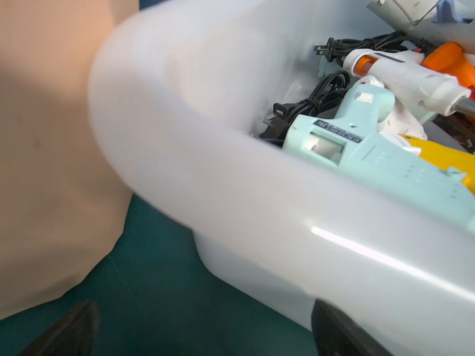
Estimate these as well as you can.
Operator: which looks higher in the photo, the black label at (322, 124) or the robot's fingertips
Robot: The black label at (322, 124)
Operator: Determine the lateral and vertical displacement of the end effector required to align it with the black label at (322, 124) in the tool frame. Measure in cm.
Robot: 6.8 centimetres right / 5.5 centimetres up
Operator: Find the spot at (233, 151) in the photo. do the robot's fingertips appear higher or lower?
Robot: Lower
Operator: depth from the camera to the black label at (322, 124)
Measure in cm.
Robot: 13.2 centimetres
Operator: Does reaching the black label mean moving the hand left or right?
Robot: Right
